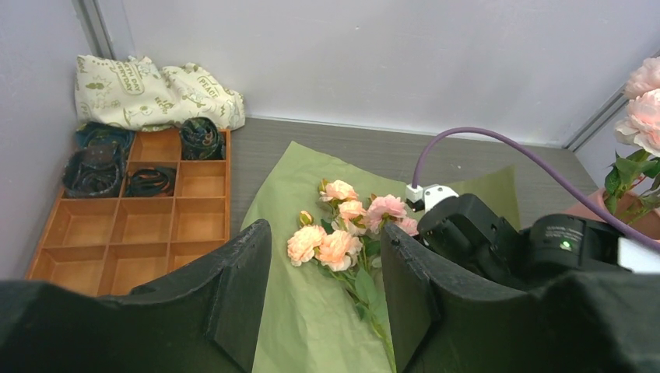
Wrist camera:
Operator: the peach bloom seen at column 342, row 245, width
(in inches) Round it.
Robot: approx. 2 inches
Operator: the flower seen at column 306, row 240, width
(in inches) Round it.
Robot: approx. 2 inches
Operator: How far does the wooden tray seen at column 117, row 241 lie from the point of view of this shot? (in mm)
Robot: approx. 522 millimeters
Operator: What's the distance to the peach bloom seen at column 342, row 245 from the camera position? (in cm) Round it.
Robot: approx. 54 centimeters
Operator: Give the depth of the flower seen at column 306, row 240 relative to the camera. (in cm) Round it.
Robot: approx. 55 centimeters
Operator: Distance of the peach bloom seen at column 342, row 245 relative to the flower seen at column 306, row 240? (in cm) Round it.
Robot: approx. 6 centimeters
